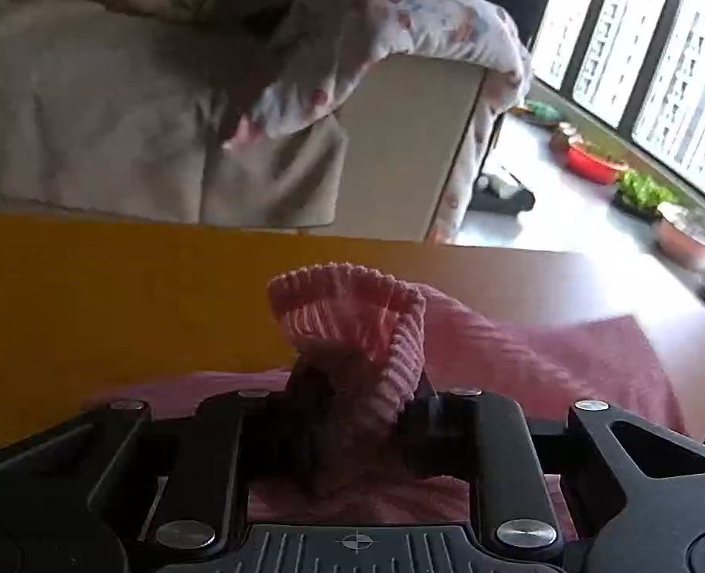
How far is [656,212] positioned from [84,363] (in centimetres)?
251.1

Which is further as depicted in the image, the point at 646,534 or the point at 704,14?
the point at 704,14

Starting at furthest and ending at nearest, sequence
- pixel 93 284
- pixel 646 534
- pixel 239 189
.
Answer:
pixel 239 189
pixel 93 284
pixel 646 534

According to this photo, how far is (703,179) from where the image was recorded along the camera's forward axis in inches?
91.69

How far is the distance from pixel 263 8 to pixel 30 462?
4.135 feet

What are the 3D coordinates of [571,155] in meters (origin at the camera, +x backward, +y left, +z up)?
(-2.670, -1.088, 0.631)

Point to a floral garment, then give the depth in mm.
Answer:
(400, 26), 735 mm

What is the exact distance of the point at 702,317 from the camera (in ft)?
1.475

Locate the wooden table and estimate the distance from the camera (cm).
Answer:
(106, 305), 27.7 cm

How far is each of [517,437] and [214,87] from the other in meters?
0.845

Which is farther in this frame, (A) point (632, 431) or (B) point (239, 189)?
(B) point (239, 189)

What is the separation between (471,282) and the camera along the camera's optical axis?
39.6cm

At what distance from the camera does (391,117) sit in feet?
2.816

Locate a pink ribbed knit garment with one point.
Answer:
(515, 359)

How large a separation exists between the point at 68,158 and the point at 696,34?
279.2 cm

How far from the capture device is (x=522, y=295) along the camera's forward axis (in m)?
0.400

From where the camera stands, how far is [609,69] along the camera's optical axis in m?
2.953

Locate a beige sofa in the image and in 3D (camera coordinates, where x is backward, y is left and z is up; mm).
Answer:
(44,88), at (-737, 461, 284)

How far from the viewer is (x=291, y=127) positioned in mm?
806

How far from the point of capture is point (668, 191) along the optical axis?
235.3 cm

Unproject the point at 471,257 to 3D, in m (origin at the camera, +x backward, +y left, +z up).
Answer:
(-0.426, -0.089, 0.021)
